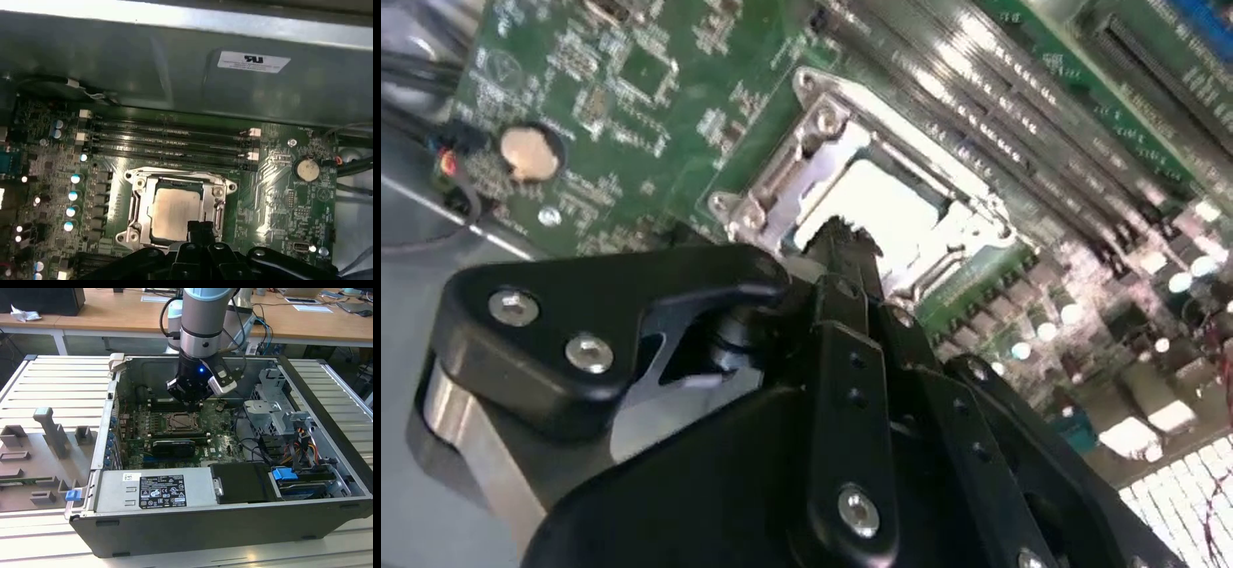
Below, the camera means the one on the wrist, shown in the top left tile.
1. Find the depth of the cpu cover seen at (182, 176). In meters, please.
About 0.208 meters.
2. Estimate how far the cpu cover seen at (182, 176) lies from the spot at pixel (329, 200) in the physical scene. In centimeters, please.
About 13.7 centimeters.
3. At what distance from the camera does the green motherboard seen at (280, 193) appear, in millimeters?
About 209 millimeters.
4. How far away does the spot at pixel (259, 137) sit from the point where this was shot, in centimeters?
About 19.7 centimeters.
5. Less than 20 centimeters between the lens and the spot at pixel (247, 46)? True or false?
True.
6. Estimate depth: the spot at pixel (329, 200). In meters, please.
About 0.209 meters.
